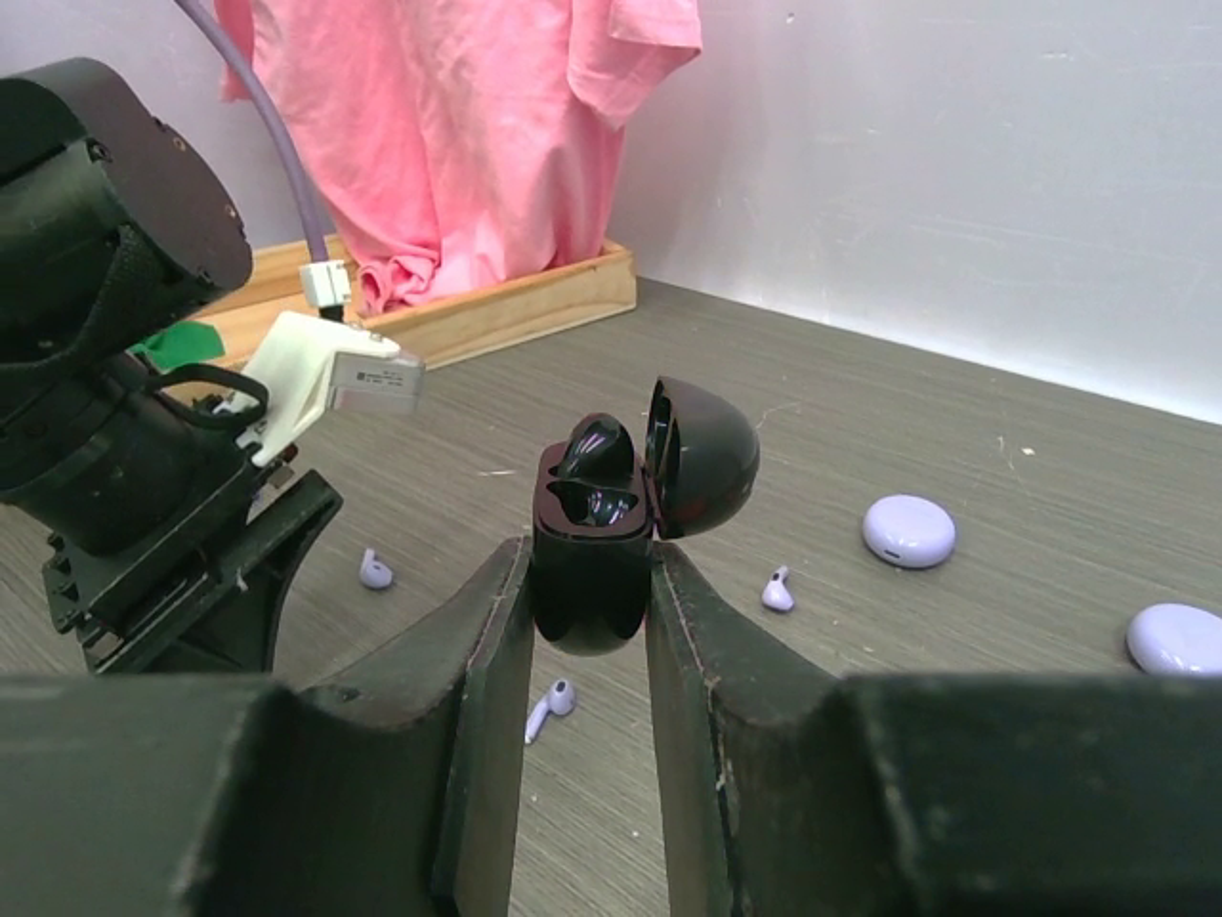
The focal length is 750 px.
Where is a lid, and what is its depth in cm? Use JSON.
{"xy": [701, 447], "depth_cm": 12.0}
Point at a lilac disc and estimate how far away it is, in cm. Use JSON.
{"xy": [909, 530], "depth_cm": 41.0}
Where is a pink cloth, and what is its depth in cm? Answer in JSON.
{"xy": [455, 125], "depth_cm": 63.3}
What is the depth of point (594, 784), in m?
0.318
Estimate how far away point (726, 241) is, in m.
0.718
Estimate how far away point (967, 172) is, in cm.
56.5
